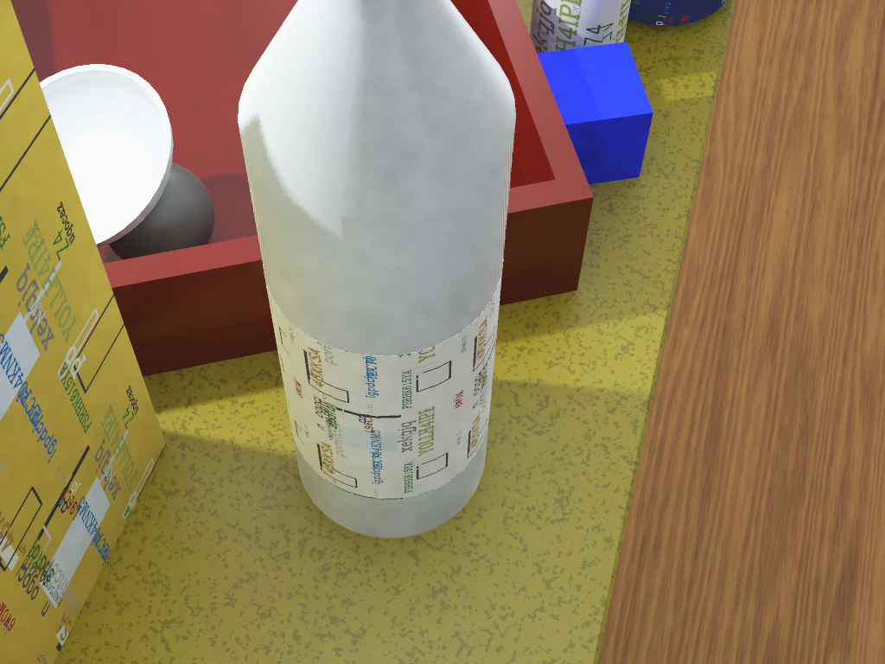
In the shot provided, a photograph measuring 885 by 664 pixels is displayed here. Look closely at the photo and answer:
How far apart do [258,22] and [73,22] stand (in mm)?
107

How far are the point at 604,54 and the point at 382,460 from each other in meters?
0.28

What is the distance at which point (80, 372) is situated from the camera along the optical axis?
49.4cm

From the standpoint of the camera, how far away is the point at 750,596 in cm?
130.5

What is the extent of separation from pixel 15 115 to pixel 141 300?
187 mm

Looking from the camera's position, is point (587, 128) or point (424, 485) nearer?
point (424, 485)

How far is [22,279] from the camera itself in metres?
0.43

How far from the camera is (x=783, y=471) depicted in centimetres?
138.2

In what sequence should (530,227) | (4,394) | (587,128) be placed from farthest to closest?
(587,128) > (530,227) > (4,394)

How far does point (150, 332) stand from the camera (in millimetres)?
598

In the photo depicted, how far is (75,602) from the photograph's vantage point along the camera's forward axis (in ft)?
1.82

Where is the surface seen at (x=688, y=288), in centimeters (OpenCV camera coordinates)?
(28.6, -5.1, 150.9)

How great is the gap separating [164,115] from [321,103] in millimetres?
237

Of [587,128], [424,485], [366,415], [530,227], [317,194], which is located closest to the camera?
[317,194]

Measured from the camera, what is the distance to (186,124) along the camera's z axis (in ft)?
2.33

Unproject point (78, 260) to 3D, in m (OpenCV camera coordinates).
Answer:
(-0.131, -0.026, 0.465)

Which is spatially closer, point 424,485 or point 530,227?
point 424,485

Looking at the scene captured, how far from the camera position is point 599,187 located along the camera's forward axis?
0.69 meters

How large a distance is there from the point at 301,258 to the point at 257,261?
0.529ft

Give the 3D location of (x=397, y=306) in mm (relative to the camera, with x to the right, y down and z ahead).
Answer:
(-15, -8, 428)

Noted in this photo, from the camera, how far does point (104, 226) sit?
609mm

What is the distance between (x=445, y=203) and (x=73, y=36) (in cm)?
43.4

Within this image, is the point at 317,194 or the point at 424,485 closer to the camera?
the point at 317,194
